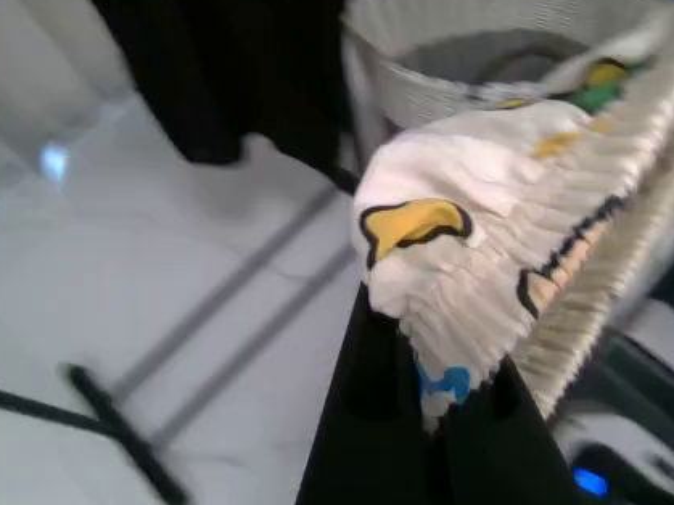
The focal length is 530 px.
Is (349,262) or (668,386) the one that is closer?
(668,386)

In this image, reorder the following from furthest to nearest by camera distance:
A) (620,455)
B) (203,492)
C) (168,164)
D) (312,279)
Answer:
(168,164) → (312,279) → (203,492) → (620,455)

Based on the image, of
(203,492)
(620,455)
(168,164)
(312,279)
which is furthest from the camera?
(168,164)

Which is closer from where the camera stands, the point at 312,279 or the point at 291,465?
the point at 291,465

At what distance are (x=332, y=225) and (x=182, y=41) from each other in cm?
58.9

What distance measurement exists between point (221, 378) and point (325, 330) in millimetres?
232

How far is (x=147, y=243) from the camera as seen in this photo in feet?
4.094

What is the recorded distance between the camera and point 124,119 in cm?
140.4

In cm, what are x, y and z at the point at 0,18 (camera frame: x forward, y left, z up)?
(108.6, 67.1, 46.8)

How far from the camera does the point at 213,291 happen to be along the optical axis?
116.5 cm

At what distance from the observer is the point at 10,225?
1318 mm

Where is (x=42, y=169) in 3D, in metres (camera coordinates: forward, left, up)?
(1.328, 0.725, 0.204)

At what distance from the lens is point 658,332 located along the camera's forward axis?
1.599 ft

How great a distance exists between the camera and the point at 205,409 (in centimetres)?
103.7

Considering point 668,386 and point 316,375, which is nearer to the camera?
point 668,386

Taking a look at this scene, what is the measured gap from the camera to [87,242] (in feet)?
4.171

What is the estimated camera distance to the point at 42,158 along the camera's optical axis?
1318 mm

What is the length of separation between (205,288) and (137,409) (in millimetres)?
283

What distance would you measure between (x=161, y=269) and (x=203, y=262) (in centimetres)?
9.8

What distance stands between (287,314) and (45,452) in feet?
1.771

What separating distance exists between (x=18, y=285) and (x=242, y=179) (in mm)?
571

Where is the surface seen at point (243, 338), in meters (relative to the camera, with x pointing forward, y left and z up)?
(1.099, 0.193, -0.181)

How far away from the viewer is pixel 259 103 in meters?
0.788
